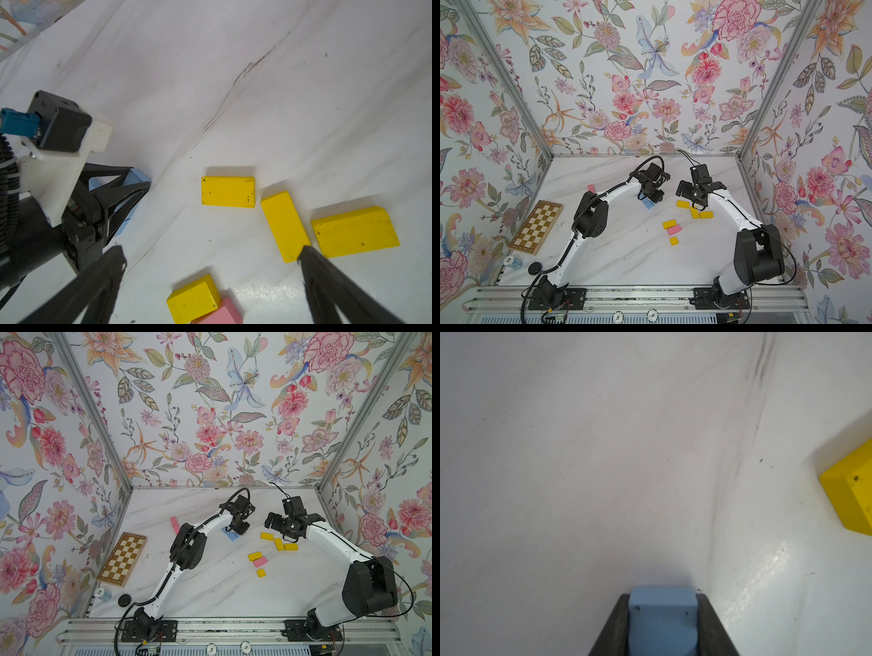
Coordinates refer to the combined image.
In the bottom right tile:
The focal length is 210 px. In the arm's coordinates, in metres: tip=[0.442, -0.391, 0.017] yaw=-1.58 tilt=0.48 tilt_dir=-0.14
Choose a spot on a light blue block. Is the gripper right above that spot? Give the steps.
Light blue block: at (662, 627)
Going straight down, the gripper lands at: (663, 607)
Gap right in the image ≈ -0.001 m
Gap up in the image ≈ 0.000 m
Image right, in the arm's axes = (cos(yaw), sin(yaw)) = (cos(-1.58), sin(-1.58)) = (-0.009, -1.000)
Image up, in the arm's axes = (-sin(yaw), cos(yaw)) = (1.000, -0.009)
Move = gap right × image right + gap up × image up = -0.001 × (-0.009, -1.000) + 0.000 × (1.000, -0.009) = (0.000, 0.001) m
Goal = tip + move = (0.442, -0.391) + (0.000, 0.001) = (0.442, -0.390) m
Length of the move = √(0.000² + 0.001²) = 0.001 m
Lined up (within 0.02 m)? 0.001 < 0.02, so yes
